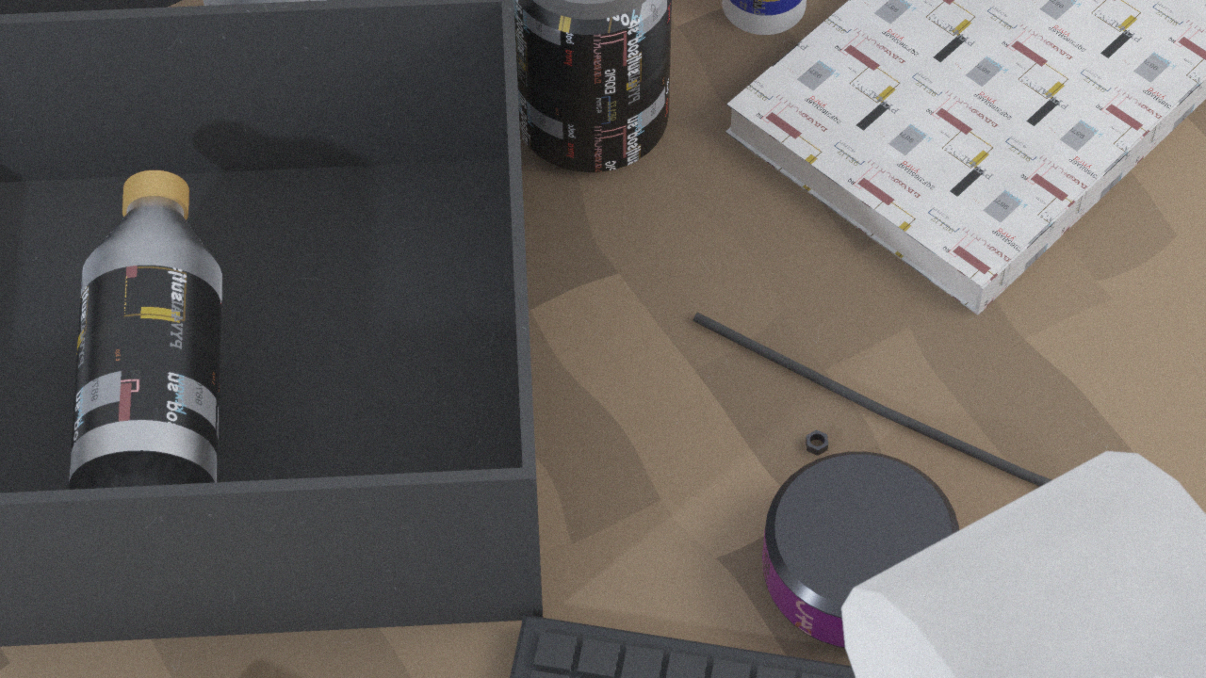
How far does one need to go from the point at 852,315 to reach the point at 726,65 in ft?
0.536

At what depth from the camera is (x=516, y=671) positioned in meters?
1.180

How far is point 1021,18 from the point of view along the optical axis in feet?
4.505

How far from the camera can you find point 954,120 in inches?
52.63

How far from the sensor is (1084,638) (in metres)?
0.616

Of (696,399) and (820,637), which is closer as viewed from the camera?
(820,637)

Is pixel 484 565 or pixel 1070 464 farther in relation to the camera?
pixel 1070 464

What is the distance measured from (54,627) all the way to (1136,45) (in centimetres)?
59.6

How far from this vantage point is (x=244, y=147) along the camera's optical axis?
4.365 ft

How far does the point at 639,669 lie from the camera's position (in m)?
1.177

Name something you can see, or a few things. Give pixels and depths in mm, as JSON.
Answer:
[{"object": "bottle", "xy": [148, 347], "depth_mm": 1184}]

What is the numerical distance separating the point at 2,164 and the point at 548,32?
281 mm

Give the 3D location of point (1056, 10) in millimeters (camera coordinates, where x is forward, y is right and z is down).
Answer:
(1376, 227, -164)

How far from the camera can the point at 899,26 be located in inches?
53.95

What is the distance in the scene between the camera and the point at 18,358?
1.285m

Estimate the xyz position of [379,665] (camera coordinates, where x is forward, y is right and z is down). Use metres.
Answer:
(1.197, -0.098, 0.142)

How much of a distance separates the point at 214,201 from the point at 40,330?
10.7 centimetres

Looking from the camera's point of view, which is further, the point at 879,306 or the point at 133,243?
the point at 879,306
